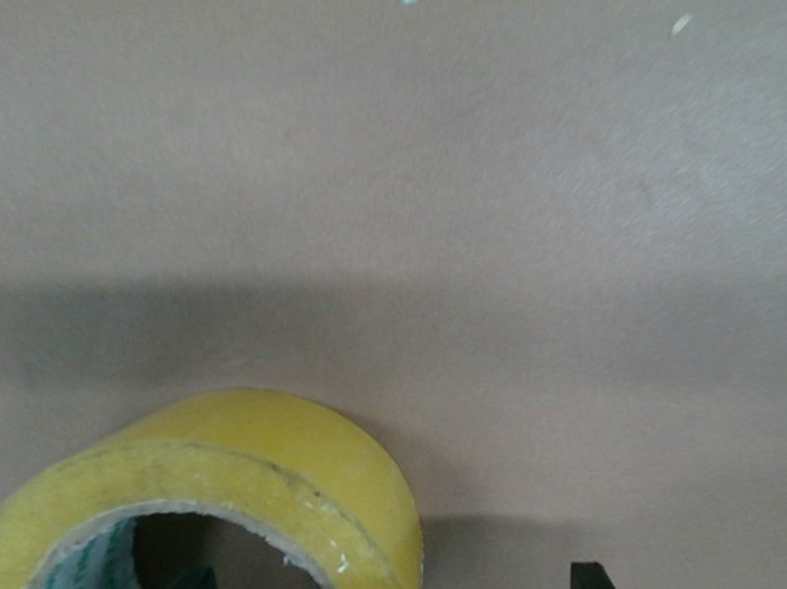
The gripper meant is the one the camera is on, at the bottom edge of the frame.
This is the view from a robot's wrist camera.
Relative to the gripper's fingertips, the tape at <244, 494> is positioned 2.9 centimetres left, 3.5 centimetres up and 3.4 centimetres back.
